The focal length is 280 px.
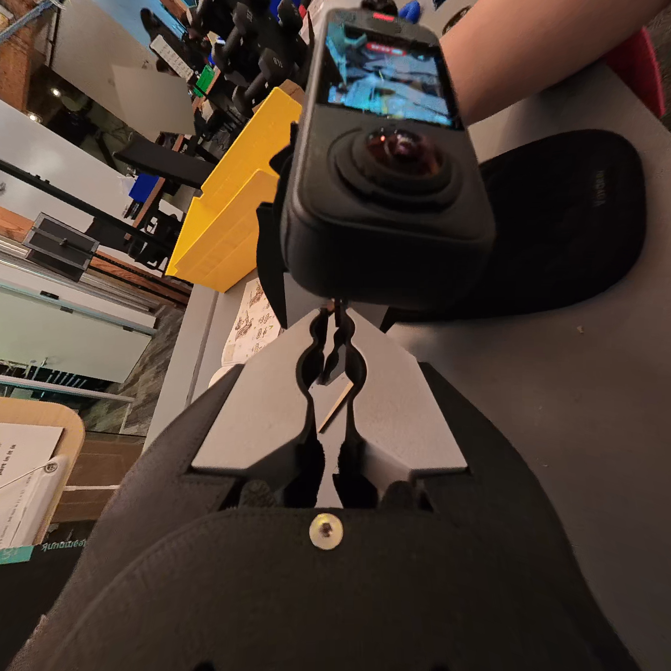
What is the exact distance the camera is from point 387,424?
0.243 ft

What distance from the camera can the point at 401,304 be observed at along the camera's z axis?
75 millimetres

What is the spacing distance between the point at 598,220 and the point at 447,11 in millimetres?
427

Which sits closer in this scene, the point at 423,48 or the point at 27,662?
the point at 27,662

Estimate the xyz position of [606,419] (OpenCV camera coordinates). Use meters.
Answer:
(0.131, 0.040, 0.136)

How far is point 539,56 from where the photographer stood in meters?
0.186

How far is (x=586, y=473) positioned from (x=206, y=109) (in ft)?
15.722

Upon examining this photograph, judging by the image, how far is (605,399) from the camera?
0.454 feet

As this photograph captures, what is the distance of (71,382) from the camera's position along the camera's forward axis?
4.219 meters

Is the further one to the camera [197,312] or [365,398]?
[197,312]

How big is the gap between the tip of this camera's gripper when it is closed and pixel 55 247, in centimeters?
243.8

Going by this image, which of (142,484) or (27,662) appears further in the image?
(142,484)

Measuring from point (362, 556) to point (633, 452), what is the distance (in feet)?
0.499

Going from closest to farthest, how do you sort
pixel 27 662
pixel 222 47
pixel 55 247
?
1. pixel 27 662
2. pixel 222 47
3. pixel 55 247

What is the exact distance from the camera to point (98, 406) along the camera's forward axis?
15.446ft

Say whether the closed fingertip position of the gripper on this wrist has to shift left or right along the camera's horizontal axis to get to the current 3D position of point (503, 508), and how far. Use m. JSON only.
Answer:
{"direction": "right", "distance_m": 0.034}

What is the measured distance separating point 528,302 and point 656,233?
0.066 metres

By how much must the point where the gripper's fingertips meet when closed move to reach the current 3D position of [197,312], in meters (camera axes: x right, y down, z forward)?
(-0.308, -0.036, 0.476)

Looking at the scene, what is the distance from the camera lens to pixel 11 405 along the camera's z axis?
0.352m

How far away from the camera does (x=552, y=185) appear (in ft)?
0.575

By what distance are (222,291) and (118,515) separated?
21.13 inches

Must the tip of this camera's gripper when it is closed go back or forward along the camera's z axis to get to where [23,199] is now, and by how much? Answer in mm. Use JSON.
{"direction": "forward", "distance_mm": 3562}

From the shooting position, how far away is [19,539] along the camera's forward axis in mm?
302

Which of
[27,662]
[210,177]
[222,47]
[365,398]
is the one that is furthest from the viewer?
[222,47]

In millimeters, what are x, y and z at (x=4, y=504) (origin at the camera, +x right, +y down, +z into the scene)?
(-369, 188, 313)

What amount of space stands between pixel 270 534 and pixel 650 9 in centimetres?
33.7

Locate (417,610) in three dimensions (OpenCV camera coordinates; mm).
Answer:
(12, 41, 41)
